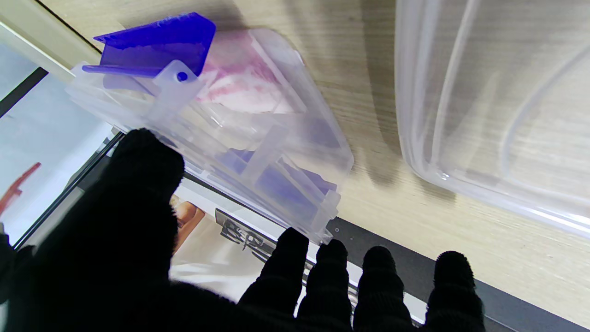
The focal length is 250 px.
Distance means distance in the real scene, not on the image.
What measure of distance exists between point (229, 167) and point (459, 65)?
0.085 meters

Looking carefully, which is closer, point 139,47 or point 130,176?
point 130,176

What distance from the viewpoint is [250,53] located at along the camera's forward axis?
0.120 meters

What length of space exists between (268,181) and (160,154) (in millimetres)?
44

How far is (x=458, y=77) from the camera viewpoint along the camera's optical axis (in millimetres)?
80

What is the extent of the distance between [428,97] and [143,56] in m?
0.132

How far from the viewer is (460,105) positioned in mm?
89

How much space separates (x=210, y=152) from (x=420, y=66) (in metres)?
0.080

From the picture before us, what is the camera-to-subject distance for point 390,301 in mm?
115

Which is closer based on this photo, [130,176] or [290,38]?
[130,176]

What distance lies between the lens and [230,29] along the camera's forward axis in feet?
0.400

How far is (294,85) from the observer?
12.4cm

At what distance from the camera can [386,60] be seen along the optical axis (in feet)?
0.302

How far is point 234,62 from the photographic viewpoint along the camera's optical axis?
0.411ft

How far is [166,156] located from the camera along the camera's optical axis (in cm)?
8.0

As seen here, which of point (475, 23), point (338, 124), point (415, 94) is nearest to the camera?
point (475, 23)

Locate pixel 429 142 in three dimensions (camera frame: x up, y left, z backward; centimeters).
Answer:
(1.2, -5.9, -11.4)

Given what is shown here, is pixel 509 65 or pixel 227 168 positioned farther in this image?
pixel 227 168

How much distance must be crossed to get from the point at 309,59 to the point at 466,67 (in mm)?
60

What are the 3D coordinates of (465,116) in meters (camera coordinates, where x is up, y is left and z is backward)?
(0.019, -0.061, -0.092)

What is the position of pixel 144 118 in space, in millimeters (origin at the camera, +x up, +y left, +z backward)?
(17, 54, -86)

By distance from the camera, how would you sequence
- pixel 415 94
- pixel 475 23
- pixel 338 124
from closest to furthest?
pixel 475 23 < pixel 415 94 < pixel 338 124
